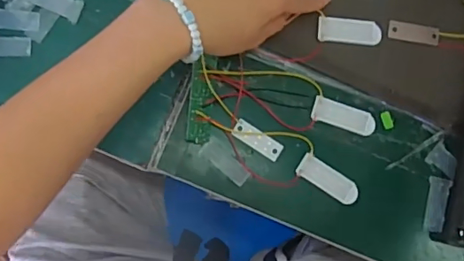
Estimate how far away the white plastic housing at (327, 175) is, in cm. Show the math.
Opposite edges: (300, 161), (357, 198)
Real size ≈ 6.0 cm
Size in pixels = √((357 - 300)² + (198 - 161)²) = 68 px
Focal length ≈ 510 px
Distance = focal length × real size / size in pixels = 510 × 6.0 / 68 = 45.0 cm
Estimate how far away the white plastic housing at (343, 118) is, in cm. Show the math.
Opposite edges: (312, 107), (375, 126)
Real size ≈ 5.9 cm
Size in pixels = √((375 - 312)² + (126 - 107)²) = 66 px
Distance = focal length × real size / size in pixels = 510 × 5.9 / 66 = 45.6 cm
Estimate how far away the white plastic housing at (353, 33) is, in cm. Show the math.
Opposite edges: (317, 28), (382, 34)
Real size ≈ 5.9 cm
Size in pixels = √((382 - 317)² + (34 - 28)²) = 65 px
Distance = focal length × real size / size in pixels = 510 × 5.9 / 65 = 46.3 cm
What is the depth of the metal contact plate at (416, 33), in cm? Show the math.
Opposite edges: (387, 29), (439, 37)
Real size ≈ 4.8 cm
Size in pixels = √((439 - 387)² + (37 - 29)²) = 53 px
Distance = focal length × real size / size in pixels = 510 × 4.8 / 53 = 46.2 cm
